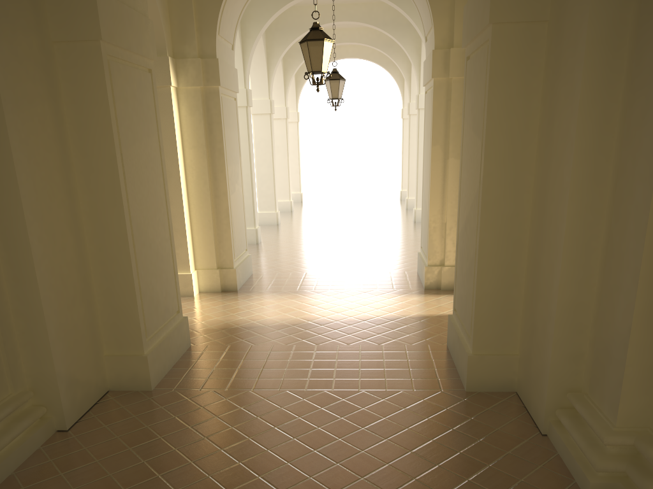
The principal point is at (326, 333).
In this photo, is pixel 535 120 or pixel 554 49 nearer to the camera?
pixel 554 49

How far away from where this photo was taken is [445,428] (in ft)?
17.4

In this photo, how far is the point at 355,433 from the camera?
5.27 m

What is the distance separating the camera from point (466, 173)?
626cm

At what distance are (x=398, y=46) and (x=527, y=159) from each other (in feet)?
58.3

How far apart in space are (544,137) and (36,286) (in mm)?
4763

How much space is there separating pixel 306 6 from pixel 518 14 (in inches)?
562

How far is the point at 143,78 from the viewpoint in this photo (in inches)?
245

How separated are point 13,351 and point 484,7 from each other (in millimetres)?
5345

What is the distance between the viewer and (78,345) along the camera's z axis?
567 centimetres

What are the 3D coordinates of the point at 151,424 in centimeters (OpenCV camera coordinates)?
(-174, 91, 555)

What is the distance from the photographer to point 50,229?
5.19 meters

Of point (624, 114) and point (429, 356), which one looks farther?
point (429, 356)

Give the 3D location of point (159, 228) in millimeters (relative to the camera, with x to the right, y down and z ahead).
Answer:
(-2005, -1267, 6714)

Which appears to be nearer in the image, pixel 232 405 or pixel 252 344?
pixel 232 405

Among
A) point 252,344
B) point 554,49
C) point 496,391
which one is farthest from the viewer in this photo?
point 252,344

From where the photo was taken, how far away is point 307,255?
13.7 meters

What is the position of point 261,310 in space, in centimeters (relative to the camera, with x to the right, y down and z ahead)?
(-109, -38, 928)

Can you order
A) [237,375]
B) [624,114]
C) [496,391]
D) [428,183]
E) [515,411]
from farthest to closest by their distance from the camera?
1. [428,183]
2. [237,375]
3. [496,391]
4. [515,411]
5. [624,114]

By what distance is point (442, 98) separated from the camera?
9.30m

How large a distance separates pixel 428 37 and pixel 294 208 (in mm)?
14259

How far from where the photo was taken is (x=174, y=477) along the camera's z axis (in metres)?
4.65

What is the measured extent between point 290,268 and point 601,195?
8.49 m
